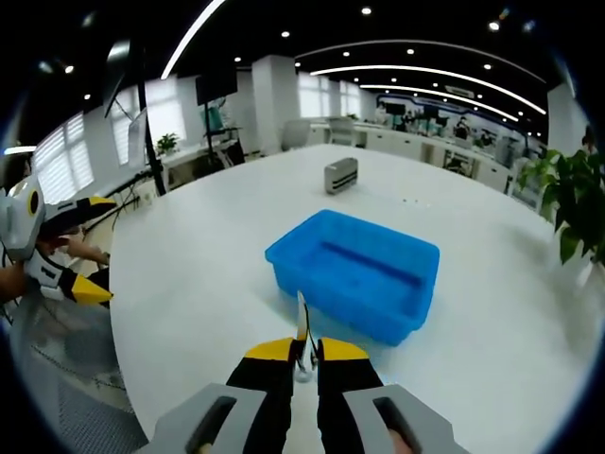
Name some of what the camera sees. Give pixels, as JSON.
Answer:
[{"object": "tweezers", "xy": [301, 324]}]

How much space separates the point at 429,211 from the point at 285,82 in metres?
4.213

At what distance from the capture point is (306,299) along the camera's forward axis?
0.204 m

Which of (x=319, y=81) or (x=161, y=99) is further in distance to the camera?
(x=319, y=81)

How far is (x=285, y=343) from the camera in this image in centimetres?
9.0

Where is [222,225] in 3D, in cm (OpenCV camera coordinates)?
(-15.8, -3.0, 36.2)

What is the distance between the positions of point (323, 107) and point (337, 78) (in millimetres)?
1110

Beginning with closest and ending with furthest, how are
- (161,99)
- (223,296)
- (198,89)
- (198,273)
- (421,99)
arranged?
1. (223,296)
2. (198,273)
3. (198,89)
4. (161,99)
5. (421,99)

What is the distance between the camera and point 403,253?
224 millimetres

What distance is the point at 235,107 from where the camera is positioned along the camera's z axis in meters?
3.563

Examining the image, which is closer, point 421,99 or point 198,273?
point 198,273

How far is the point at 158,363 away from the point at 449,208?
1.973ft

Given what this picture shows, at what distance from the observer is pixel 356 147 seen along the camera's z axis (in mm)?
2637

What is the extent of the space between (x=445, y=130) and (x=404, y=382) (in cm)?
529.9

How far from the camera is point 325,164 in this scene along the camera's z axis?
2.228 feet

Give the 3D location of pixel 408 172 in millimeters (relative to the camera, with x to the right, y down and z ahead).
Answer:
(365, -242, 609)

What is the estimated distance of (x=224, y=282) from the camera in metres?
0.243

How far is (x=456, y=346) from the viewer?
14.4 cm
